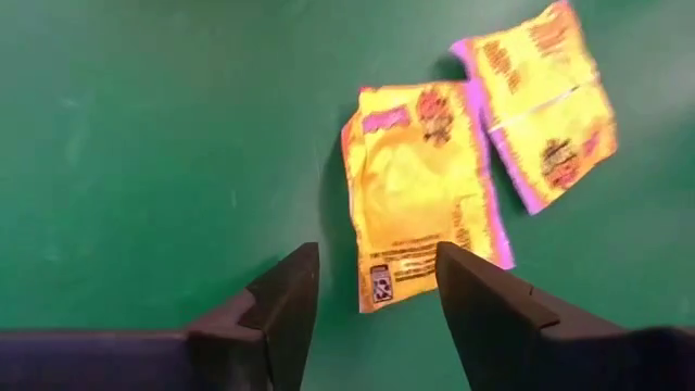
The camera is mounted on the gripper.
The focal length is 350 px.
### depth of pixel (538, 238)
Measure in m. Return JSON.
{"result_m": 0.162}

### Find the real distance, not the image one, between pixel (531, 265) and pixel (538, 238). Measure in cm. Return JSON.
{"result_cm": 1.3}

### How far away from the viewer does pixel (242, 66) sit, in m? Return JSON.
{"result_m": 0.129}

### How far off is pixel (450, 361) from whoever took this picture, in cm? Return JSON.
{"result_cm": 13.8}

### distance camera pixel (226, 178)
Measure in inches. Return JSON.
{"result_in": 4.8}

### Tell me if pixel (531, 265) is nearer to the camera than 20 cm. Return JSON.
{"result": true}

